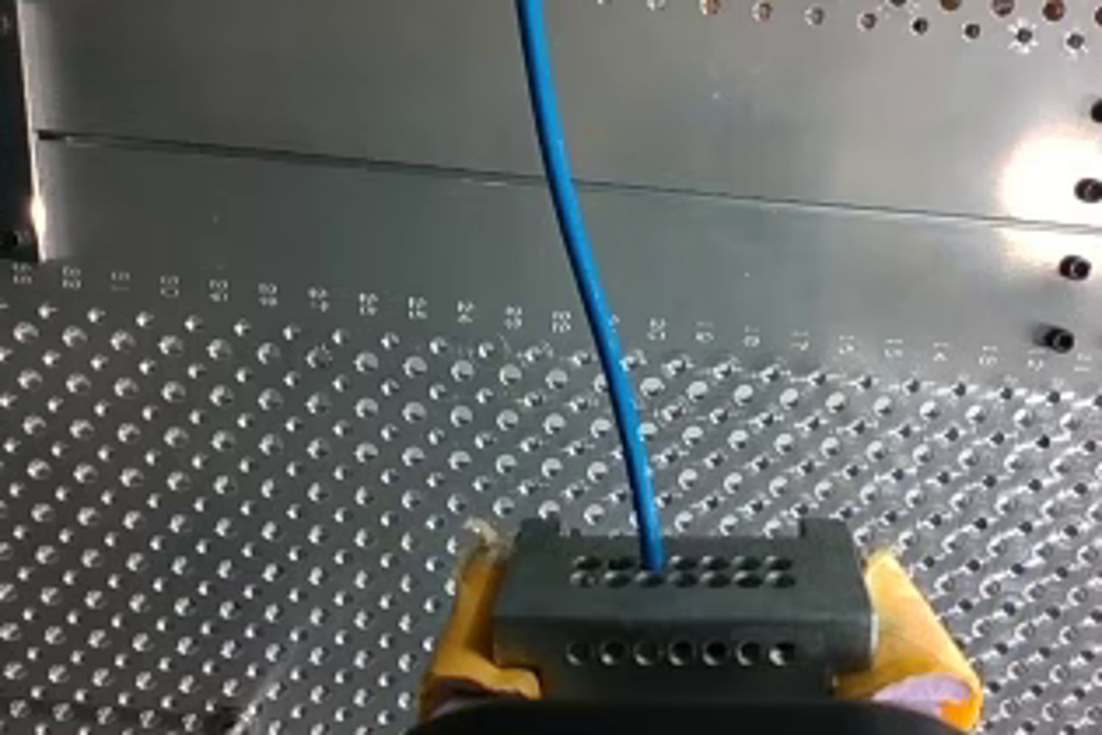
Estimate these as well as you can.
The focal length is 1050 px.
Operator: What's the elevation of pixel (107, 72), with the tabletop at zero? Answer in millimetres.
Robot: 0
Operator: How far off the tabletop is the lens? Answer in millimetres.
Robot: 432
